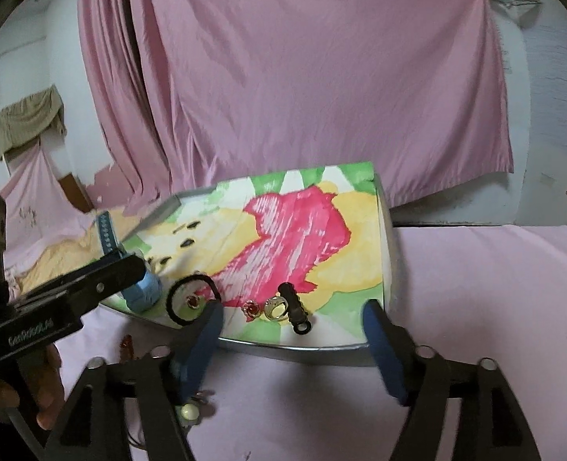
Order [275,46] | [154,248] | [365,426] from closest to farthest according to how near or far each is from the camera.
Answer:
[365,426] → [154,248] → [275,46]

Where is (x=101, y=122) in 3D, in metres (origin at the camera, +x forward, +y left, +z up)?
(1.224, 1.293, 0.780)

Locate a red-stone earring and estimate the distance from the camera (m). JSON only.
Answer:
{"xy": [251, 308], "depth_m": 0.190}

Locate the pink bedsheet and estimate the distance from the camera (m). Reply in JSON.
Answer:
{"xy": [485, 290], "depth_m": 0.144}

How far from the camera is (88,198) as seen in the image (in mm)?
1883

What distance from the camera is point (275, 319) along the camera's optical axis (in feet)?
0.581

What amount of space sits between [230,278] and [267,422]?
0.463 ft

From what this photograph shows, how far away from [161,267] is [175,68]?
95.7 cm

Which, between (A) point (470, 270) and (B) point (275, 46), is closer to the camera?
(A) point (470, 270)

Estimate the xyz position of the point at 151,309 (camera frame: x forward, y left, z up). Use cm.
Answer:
(21.2, 13.7, -7.9)

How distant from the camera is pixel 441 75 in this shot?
60.8 cm

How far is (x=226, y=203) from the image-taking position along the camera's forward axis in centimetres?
36.4

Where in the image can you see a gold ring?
(276, 308)

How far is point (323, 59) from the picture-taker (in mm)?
715

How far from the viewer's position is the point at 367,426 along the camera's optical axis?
0.098m

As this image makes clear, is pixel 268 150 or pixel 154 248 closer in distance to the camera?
pixel 154 248

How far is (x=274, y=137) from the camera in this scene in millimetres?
897

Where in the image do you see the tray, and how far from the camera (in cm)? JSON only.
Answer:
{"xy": [387, 251], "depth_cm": 19.0}

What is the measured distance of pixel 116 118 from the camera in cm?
123.4

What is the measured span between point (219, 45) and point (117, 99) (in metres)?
0.834

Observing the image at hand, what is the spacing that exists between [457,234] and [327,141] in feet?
2.451
